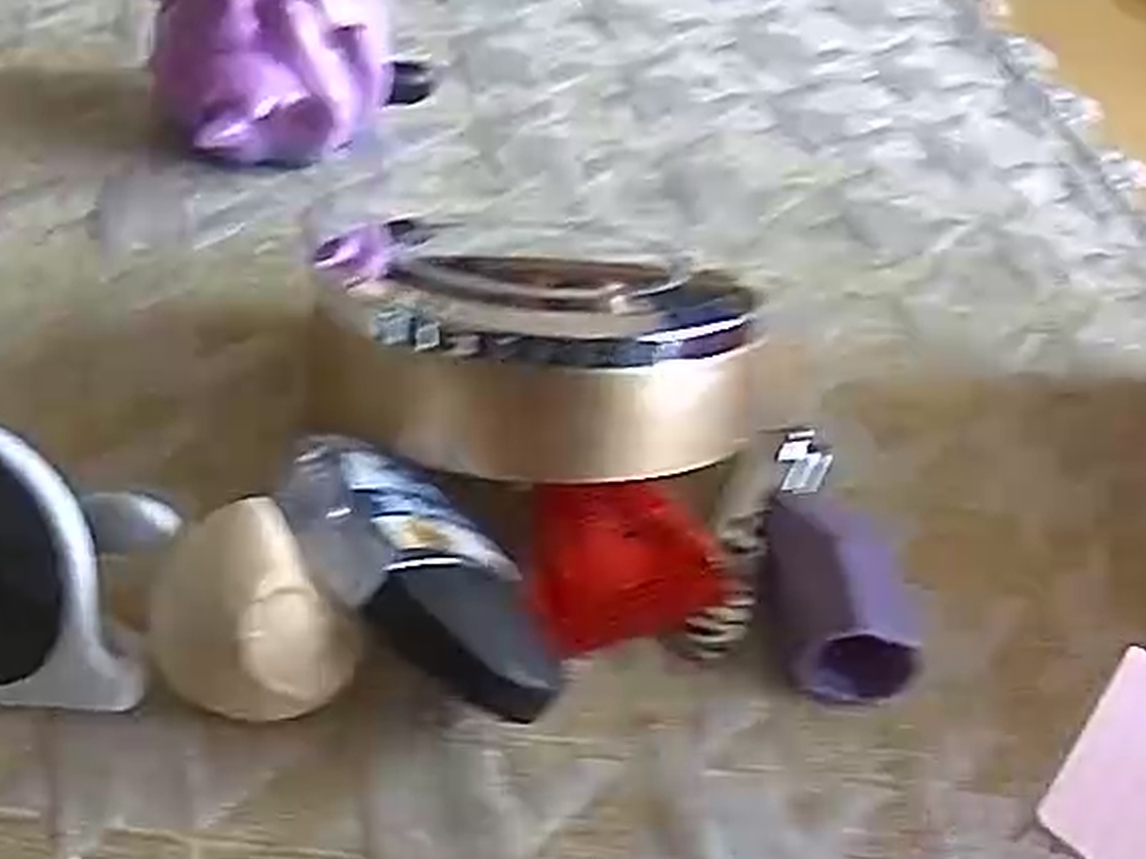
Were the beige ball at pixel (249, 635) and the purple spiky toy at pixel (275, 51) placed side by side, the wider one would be the purple spiky toy.
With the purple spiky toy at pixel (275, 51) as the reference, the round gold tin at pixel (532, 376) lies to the right in the picture.
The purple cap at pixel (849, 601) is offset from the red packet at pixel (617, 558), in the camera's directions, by 0.04 m to the right, 0.01 m down and 0.01 m back.
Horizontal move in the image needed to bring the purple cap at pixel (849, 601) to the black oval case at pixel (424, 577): left.
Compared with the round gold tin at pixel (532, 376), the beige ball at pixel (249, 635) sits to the left in the photo.
